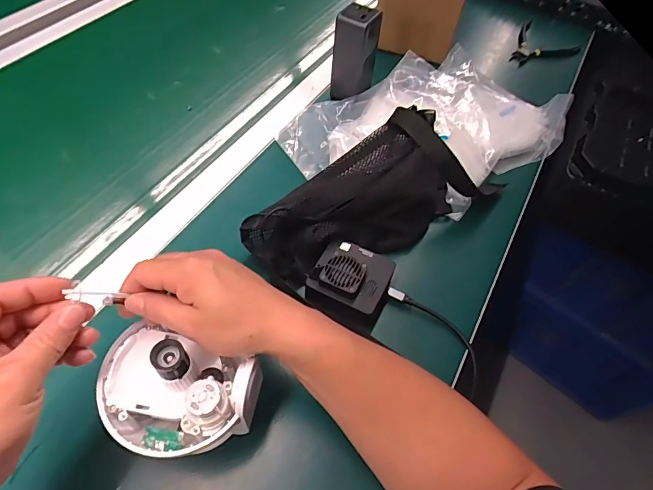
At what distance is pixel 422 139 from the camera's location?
0.468 meters

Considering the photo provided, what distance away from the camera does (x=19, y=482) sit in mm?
345

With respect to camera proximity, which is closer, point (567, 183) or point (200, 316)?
point (200, 316)

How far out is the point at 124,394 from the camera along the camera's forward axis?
1.065 feet

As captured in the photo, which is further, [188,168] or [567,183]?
[567,183]

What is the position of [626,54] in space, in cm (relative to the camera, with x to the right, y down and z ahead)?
(51.0, -32.4, 71.2)

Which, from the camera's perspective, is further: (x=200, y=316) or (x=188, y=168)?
(x=188, y=168)

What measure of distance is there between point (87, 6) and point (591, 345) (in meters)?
1.239

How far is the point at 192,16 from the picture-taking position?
0.761 metres

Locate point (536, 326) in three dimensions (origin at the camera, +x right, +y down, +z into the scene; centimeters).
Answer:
(52.6, 20.5, 104.9)

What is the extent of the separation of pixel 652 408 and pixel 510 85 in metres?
0.862

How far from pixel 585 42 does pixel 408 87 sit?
368 millimetres

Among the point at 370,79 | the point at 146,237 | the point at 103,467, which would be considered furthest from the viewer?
the point at 370,79

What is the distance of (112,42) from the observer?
712mm

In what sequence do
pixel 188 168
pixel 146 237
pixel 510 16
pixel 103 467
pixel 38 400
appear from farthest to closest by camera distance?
pixel 510 16 > pixel 188 168 > pixel 146 237 > pixel 103 467 > pixel 38 400

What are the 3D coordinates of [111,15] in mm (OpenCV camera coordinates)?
(-384, -410, 747)

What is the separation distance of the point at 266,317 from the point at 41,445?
0.244m

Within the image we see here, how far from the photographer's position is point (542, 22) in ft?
2.576

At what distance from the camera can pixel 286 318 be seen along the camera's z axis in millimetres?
309

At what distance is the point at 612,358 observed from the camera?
925mm

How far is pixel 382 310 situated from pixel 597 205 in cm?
44.9

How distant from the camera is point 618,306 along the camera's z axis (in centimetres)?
95.4

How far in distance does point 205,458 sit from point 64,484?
0.115 m
